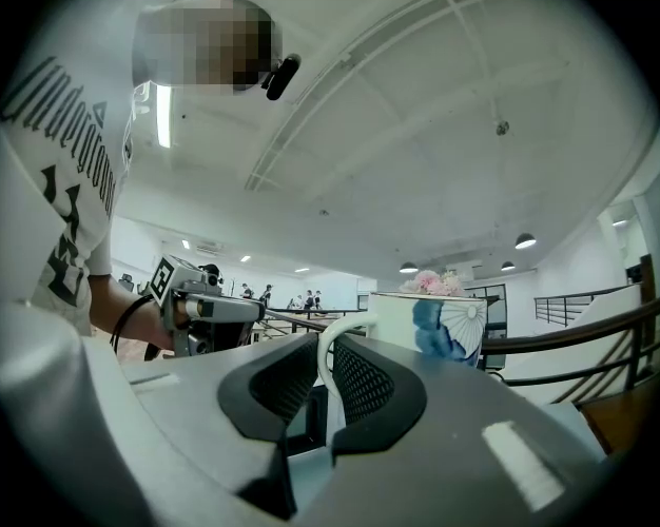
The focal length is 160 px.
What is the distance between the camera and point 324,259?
13.668 feet

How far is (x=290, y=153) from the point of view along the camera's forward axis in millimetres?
2348

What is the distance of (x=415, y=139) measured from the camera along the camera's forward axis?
1.992 meters

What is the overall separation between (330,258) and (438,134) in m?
3.572

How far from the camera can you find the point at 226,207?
2.747 m

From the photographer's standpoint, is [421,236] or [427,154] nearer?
[427,154]

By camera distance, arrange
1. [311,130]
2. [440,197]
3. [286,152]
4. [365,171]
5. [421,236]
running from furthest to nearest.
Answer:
[421,236] > [440,197] > [365,171] > [286,152] > [311,130]

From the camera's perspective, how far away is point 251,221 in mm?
3062

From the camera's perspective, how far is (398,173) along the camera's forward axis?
2719 mm

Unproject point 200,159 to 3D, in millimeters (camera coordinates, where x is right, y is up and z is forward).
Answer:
(-2408, 1913, 2126)

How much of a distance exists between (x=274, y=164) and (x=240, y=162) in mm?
629

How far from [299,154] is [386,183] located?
5.967 ft

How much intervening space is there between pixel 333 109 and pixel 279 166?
1415 millimetres

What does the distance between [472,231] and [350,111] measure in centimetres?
525.7

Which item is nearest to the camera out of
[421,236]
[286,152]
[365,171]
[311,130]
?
[311,130]

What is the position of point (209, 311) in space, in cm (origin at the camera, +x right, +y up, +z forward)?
(-16.3, -6.6, 18.1)

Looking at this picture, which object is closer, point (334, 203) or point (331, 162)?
point (331, 162)

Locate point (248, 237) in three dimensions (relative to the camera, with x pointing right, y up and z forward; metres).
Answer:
(-1.675, 0.522, 3.021)

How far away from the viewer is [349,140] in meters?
2.131

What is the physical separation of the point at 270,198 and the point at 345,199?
1720 mm

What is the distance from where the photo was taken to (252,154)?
2.139 m

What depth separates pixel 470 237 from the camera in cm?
449.8

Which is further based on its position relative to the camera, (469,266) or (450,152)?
(469,266)
